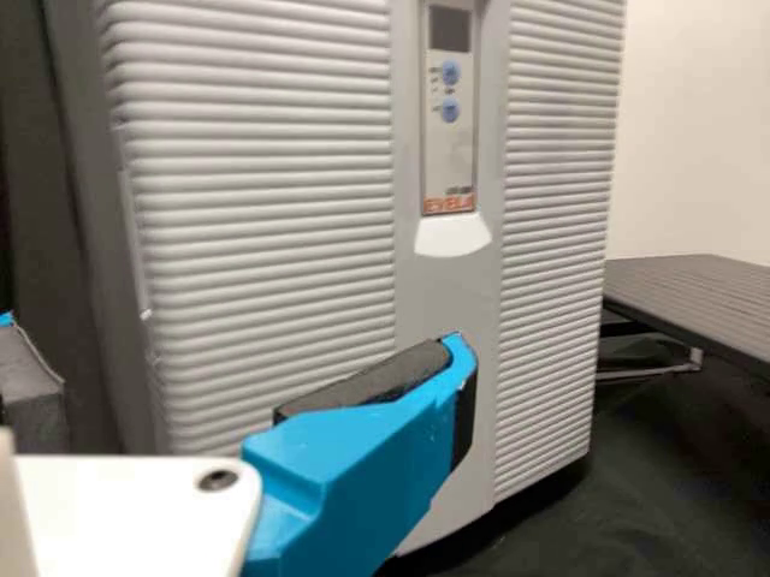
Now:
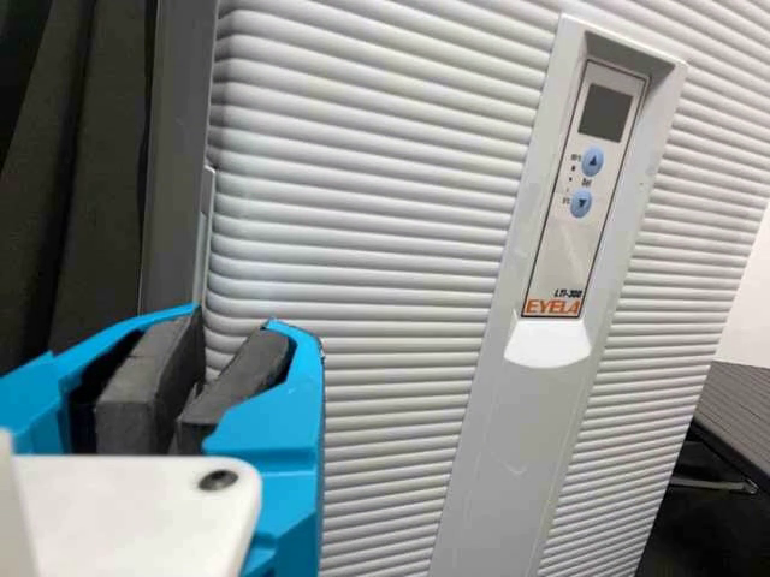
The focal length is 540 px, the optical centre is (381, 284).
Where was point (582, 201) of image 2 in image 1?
[450, 107]
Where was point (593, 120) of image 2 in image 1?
[441, 36]
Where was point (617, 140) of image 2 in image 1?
[467, 50]
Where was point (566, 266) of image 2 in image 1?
[451, 167]
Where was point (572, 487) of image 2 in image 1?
[507, 363]
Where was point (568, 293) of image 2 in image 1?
[459, 190]
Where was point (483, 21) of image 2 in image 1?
out of view
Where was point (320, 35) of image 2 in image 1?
out of view
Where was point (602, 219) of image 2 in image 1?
[471, 120]
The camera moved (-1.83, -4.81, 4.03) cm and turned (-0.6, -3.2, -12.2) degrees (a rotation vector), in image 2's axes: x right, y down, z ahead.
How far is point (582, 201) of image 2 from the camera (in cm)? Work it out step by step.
Same point in image 1: (450, 107)
Lens distortion: small
Corrected for the turn = (450, 107) rotated by (0.6, 3.2, 12.2) degrees = (518, 121)
Parallax in y = 121 − 201 = -80 px
Pixels from centre = 121 − 284 = -163 px
Depth = (focal length × move down − pixels from centre × move ahead) ÷ parallax = (540 × (-4.81) − (-163) × 4.03) ÷ (-80) = (-2597.4 − (-656.89)) ÷ (-80) = -1940.51 ÷ (-80) = 24.3 cm
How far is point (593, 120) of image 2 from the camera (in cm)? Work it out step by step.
Same point in image 1: (441, 36)
Lens distortion: small
Corrected for the turn = (441, 36) rotated by (0.6, 3.2, 12.2) degrees = (525, 48)
Parallax in y = 48 − 120 = -72 px
Pixels from centre = 48 − 284 = -236 px
Depth = (focal length × move down − pixels from centre × move ahead) ÷ parallax = (540 × (-4.81) − (-236) × 4.03) ÷ (-72) = (-2597.4 − (-951.08)) ÷ (-72) = -1646.32 ÷ (-72) = 22.9 cm
